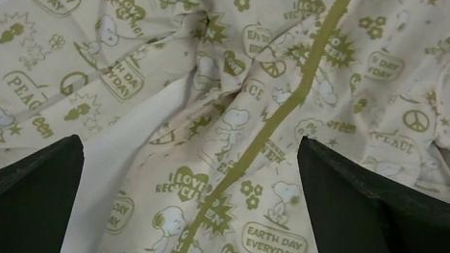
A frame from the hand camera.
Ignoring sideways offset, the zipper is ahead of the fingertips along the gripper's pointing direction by 30 cm.
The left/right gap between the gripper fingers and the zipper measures 17 cm to the right.
